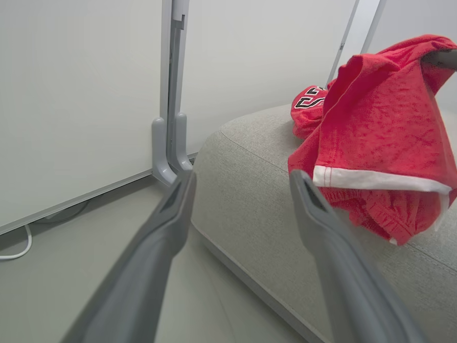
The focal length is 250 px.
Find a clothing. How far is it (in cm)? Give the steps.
Position in the image: (374, 154)
Edges: (371, 54), (378, 234)
Size in the image = √((378 − 371)² + (234 − 54)²) = 180 px
Real size ≈ 17.7 cm
Distance = focal length × real size ÷ size in the image = 250 × 17.7 ÷ 180 = 24.6 cm
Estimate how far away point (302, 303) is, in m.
0.395
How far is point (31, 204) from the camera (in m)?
0.520
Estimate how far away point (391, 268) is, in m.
0.300
